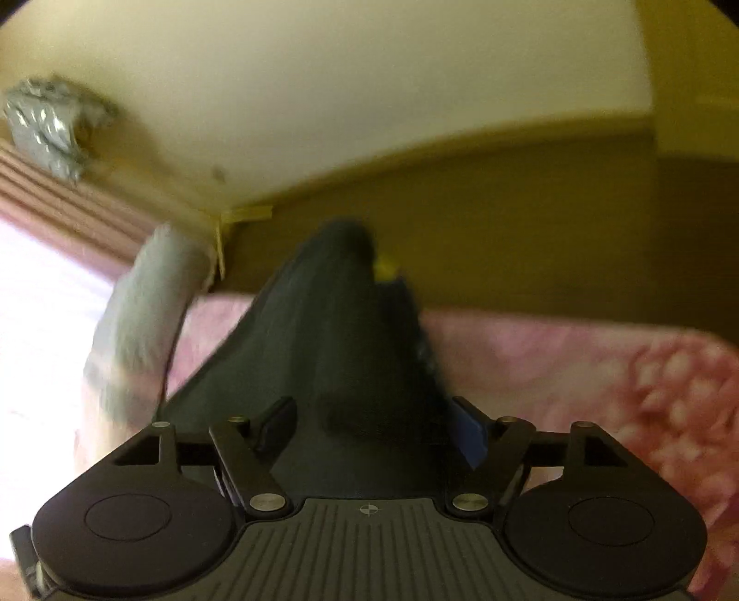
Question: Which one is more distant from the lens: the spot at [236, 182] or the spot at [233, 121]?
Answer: the spot at [236, 182]

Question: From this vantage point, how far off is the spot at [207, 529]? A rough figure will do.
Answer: 5 cm

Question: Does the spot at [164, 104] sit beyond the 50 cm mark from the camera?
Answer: yes

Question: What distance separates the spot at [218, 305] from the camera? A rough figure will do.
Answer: 53 cm

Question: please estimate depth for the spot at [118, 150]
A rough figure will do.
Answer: 126 cm

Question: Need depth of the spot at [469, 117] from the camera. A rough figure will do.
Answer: 102 cm

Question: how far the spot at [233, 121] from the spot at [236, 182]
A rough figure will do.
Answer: 49 cm

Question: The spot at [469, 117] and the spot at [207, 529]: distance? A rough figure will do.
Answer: 128 cm

